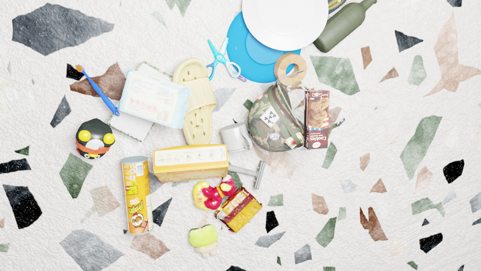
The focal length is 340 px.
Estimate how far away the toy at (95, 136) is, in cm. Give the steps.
Opposite edges: (95, 118), (95, 158)
True span ~ 11.0 cm
Apparent span = 158 - 118 = 40 px
Depth = focal length * true span / apparent span = 340 * 11.0 / 40 = 93.5 cm
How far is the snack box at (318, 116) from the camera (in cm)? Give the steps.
Opposite edges: (317, 90), (316, 148)
True span ~ 14.3 cm
Apparent span = sqrt((317 - 316)**2 + (148 - 90)**2) = 58 px
Depth = focal length * true span / apparent span = 340 * 14.3 / 58 = 83.8 cm
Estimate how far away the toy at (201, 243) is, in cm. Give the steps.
Opposite edges: (206, 224), (206, 257)
True span ~ 10.3 cm
Apparent span = 257 - 224 = 33 px
Depth = focal length * true span / apparent span = 340 * 10.3 / 33 = 106.1 cm
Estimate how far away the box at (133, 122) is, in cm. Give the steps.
Opposite edges: (160, 70), (125, 134)
True span ~ 20.4 cm
Apparent span = sqrt((160 - 125)**2 + (134 - 70)**2) = 73 px
Depth = focal length * true span / apparent span = 340 * 20.4 / 73 = 95.0 cm
